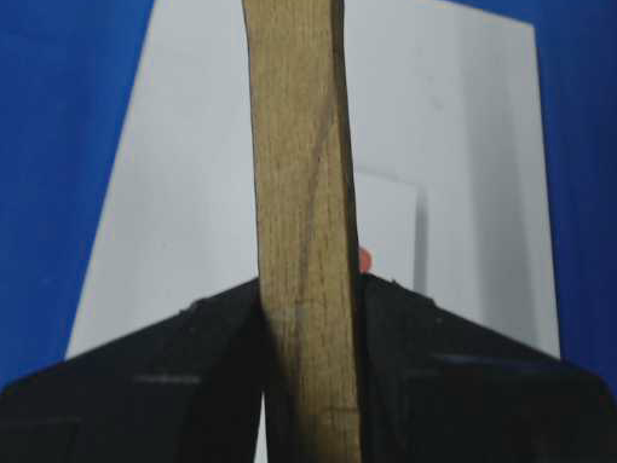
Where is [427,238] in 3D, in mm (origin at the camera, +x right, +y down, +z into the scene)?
(60, 4, 397)

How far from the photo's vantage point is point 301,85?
140mm

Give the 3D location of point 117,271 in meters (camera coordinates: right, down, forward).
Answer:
(-0.083, 0.017, 0.345)

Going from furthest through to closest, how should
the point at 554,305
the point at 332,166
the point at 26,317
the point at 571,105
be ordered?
the point at 571,105 → the point at 554,305 → the point at 26,317 → the point at 332,166

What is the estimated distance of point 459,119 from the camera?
1.447 feet

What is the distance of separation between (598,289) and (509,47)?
6.34 inches

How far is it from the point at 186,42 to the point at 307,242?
12.06 inches

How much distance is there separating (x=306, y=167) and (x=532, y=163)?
0.330 m

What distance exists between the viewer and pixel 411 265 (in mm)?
365

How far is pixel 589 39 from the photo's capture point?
1.655 feet

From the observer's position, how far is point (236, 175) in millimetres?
385

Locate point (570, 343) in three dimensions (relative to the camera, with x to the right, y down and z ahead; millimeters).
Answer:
(131, 56, 390)

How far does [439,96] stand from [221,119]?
0.422ft

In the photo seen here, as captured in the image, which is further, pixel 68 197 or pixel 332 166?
pixel 68 197

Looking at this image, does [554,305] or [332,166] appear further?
[554,305]

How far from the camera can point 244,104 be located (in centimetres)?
40.7

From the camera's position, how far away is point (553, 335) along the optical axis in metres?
0.389

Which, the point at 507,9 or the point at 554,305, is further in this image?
the point at 507,9

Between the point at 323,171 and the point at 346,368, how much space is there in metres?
0.034

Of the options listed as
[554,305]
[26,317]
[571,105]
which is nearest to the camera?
[26,317]

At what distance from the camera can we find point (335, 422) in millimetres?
127

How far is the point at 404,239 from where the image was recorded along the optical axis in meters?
0.371

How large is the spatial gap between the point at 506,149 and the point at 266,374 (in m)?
0.336
